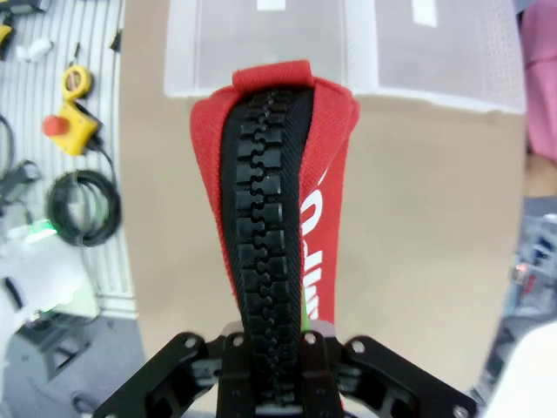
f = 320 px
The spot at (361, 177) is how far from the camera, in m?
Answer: 0.387 meters.
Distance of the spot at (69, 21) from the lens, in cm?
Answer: 45.4 centimeters.
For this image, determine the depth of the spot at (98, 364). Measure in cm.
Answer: 146.9 centimeters.
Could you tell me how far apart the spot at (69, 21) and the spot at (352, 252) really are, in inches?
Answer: 27.2 inches.
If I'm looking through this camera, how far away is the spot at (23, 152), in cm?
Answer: 51.2 centimeters.
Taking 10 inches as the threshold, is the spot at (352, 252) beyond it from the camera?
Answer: Yes.
